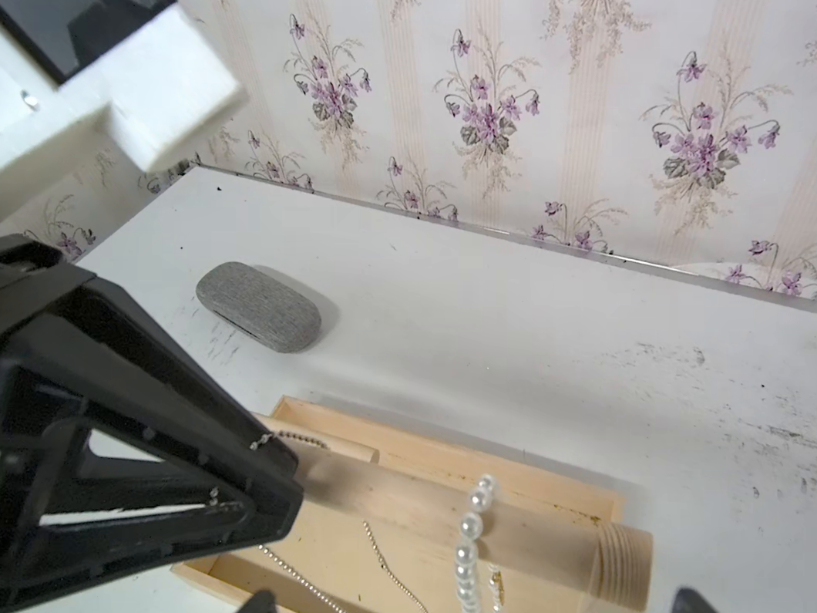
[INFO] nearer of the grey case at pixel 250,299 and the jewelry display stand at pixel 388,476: jewelry display stand
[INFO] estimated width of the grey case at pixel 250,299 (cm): 6.1
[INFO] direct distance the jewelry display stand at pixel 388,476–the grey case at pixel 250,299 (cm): 42.9
